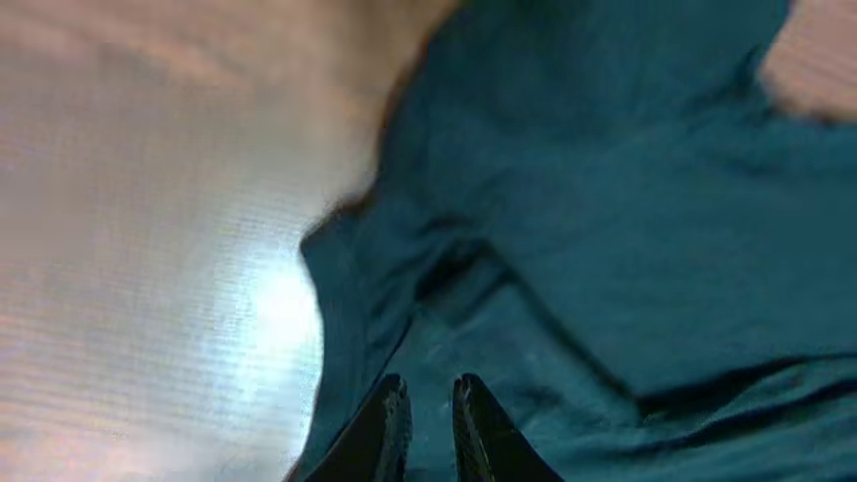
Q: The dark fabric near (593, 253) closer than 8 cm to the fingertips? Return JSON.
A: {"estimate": false}
